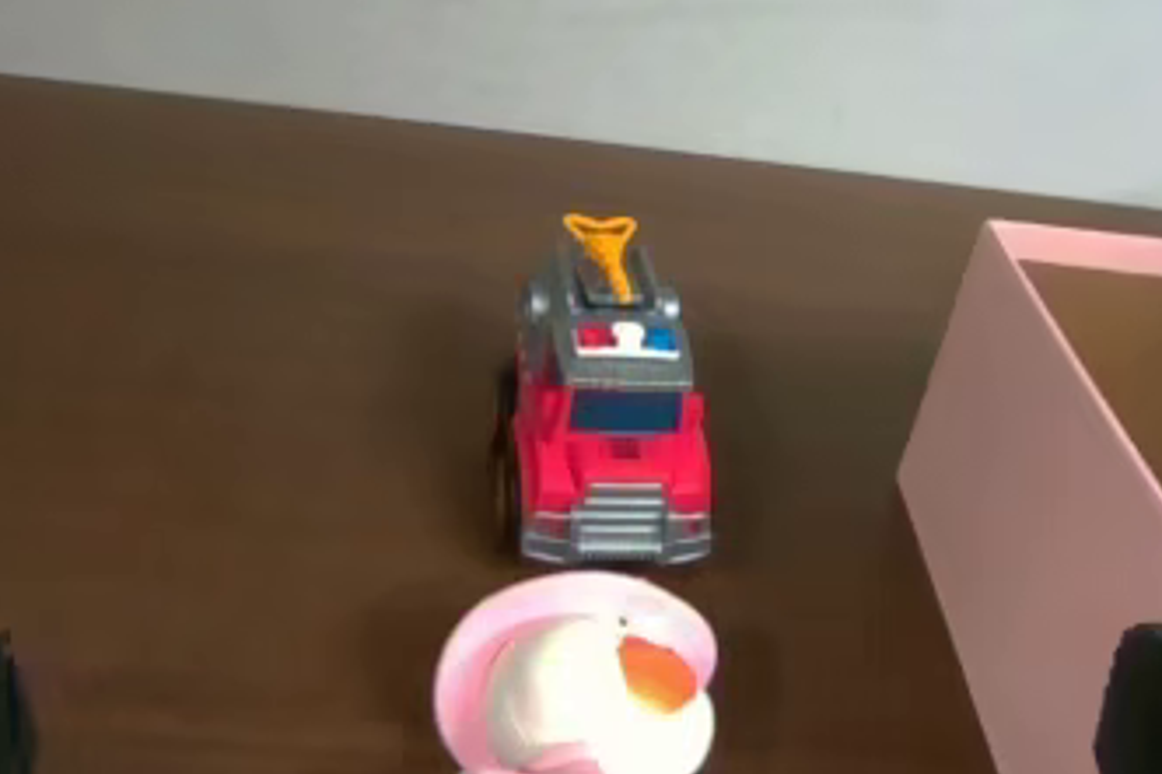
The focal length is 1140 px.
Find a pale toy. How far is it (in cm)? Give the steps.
Pixel: (582, 653)
Opposite edges: (446, 744), (708, 744)
Span in pixels = 708 - 446 = 262 px
Real span ≈ 5.9 cm
Depth = focal length * real span / span in pixels = 1140 * 5.9 / 262 = 25.7 cm
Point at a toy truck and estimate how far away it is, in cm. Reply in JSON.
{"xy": [596, 432], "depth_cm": 31.8}
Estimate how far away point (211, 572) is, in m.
0.328
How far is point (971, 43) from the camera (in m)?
0.598
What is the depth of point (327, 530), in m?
0.347
